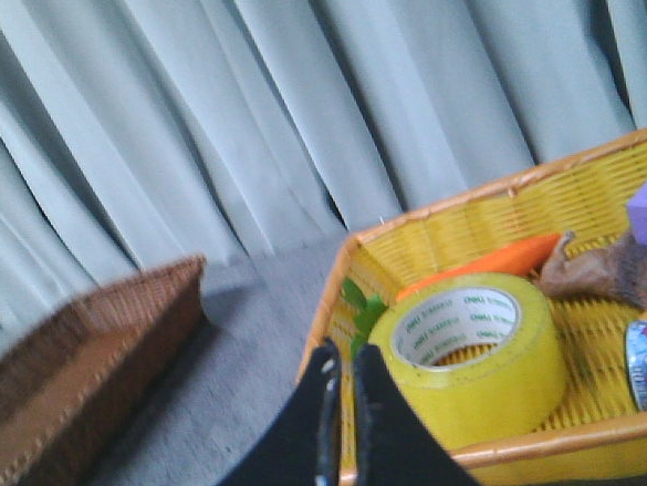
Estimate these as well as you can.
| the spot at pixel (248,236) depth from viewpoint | 76.4cm |
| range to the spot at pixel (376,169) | 65.7cm |
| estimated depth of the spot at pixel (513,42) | 56.5cm |
